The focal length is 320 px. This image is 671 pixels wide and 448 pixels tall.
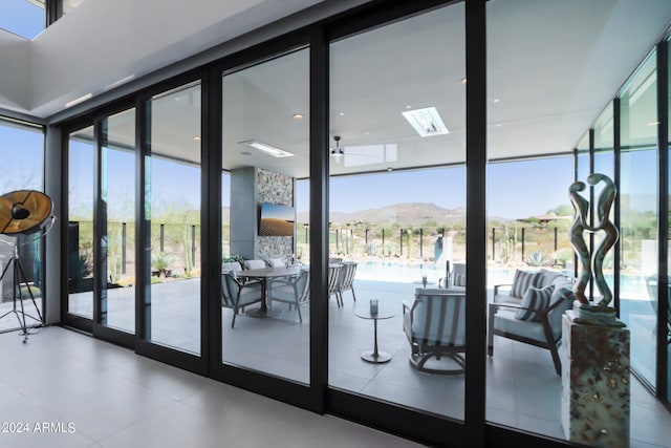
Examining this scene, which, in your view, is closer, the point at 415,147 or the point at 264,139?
the point at 415,147

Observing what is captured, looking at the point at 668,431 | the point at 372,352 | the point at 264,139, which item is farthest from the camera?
the point at 264,139

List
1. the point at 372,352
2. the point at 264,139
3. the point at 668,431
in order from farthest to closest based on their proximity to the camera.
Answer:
1. the point at 264,139
2. the point at 372,352
3. the point at 668,431

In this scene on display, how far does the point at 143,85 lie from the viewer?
3.60 metres

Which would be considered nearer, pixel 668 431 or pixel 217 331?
pixel 668 431

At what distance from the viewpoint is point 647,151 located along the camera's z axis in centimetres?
231

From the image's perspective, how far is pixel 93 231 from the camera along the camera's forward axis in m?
4.38

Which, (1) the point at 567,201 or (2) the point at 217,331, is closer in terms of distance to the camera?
(1) the point at 567,201

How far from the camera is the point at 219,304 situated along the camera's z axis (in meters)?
3.16

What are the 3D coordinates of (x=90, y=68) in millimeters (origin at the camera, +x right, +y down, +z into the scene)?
(-2728, -1729, 3588)

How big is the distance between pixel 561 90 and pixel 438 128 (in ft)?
3.87

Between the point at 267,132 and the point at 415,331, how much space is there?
9.18ft

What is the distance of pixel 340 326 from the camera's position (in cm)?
281

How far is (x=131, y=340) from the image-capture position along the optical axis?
387cm

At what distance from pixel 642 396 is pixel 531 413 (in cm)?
66

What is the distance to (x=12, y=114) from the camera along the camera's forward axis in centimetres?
449

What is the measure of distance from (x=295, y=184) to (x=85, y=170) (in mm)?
3636

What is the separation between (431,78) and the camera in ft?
11.0

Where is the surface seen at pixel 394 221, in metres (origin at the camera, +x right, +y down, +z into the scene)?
(0.51, -0.02, 2.78)

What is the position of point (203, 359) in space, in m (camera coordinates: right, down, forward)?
(-1.29, 1.33, 3.16)

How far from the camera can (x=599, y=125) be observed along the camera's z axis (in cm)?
256

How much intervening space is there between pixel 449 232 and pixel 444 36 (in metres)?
1.62

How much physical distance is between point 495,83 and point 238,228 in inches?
107
